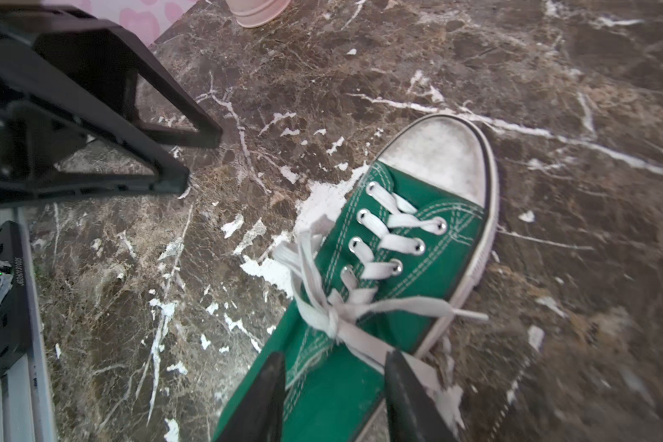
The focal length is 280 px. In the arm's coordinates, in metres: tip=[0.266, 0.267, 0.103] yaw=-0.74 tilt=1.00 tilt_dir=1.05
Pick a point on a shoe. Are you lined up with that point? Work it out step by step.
Shoe: at (389, 278)
Spot straight below the gripper: (367, 368)
Offset right in the picture ~ 0.015 m
Offset up in the picture ~ 0.043 m
Picture right, in the arm's axes = (cos(yaw), sin(yaw)) = (cos(-0.74), sin(-0.74)) = (0.738, -0.674)
Picture up, in the arm's axes = (-sin(yaw), cos(yaw)) = (0.674, 0.738)
Move = offset right * picture right + offset up * picture up = 0.015 * (0.738, -0.674) + 0.043 * (0.674, 0.738) = (0.040, 0.022) m
Target = tip + move = (0.266, 0.267) + (0.040, 0.022) = (0.306, 0.289) m
Length of the move = sqrt(0.040**2 + 0.022**2) = 0.046 m
Lined up (within 0.02 m)? 0.046 >= 0.02, so no
